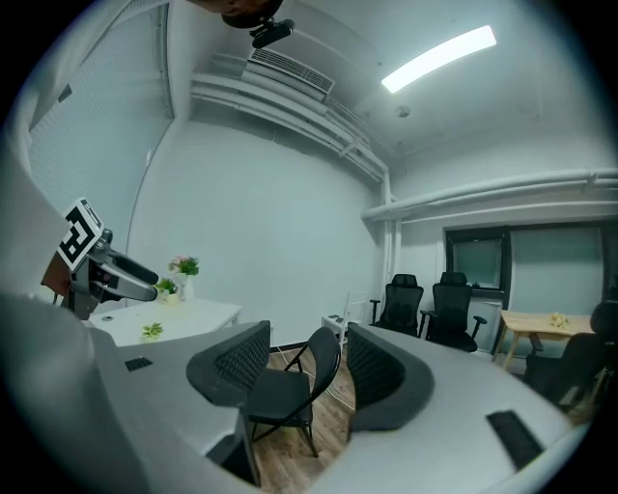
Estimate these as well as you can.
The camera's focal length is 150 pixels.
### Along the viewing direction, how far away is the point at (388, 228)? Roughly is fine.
around 2.3 meters

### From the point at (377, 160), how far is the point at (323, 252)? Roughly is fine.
around 1.7 meters

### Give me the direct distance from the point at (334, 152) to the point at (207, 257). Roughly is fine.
around 2.4 meters

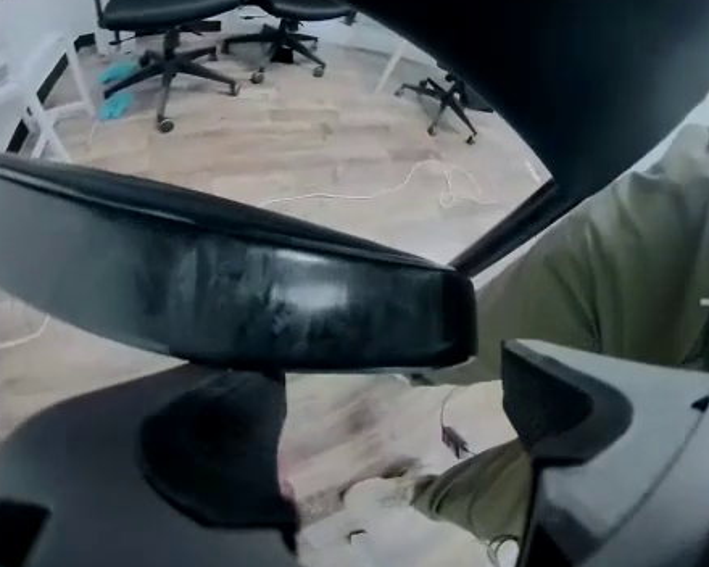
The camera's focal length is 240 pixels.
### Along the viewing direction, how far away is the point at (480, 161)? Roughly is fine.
around 1.5 meters

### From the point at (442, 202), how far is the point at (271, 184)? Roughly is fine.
around 0.9 meters

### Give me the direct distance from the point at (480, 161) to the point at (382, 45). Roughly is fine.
around 1.5 meters

